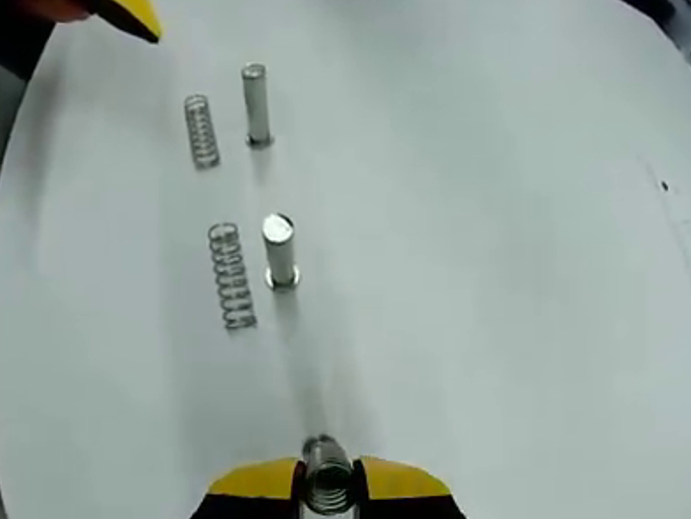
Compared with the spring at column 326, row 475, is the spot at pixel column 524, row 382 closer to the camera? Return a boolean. false
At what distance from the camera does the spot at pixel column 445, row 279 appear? The depth is 19.8 centimetres.
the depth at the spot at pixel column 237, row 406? Looks like 15.8 centimetres.
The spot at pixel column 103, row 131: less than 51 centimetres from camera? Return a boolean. true
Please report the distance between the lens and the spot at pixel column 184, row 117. 21.7 centimetres, roughly.
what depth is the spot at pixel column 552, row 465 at Its depth is about 16.7 centimetres.
